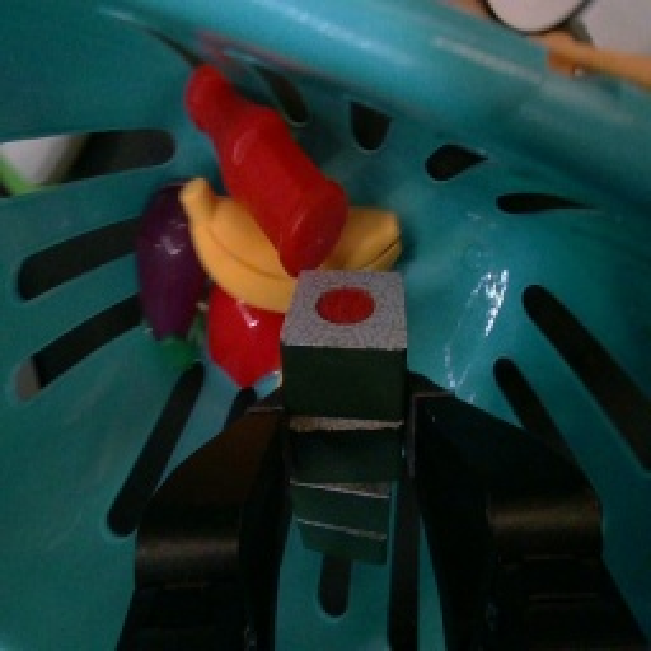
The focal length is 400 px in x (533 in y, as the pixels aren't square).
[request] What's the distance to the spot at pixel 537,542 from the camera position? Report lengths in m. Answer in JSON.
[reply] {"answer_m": 0.071}
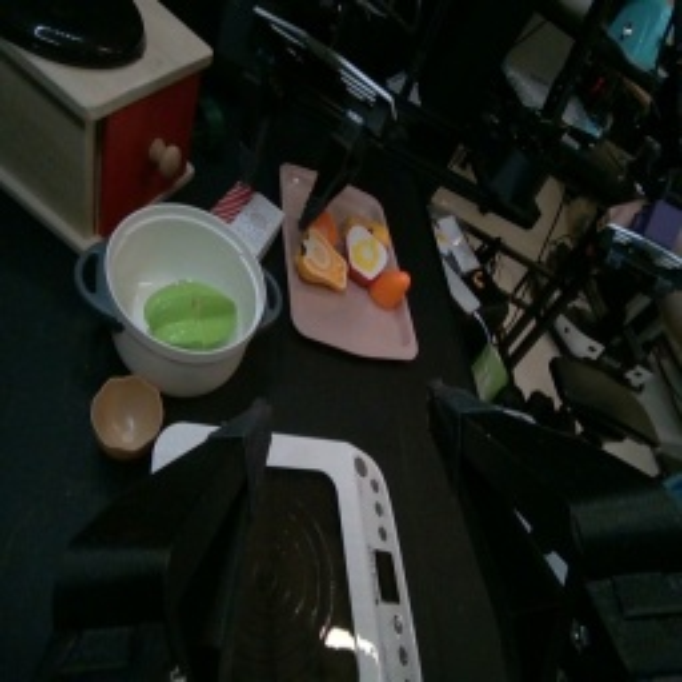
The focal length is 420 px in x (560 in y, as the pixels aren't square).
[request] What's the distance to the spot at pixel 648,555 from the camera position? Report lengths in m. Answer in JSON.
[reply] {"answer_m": 0.072}
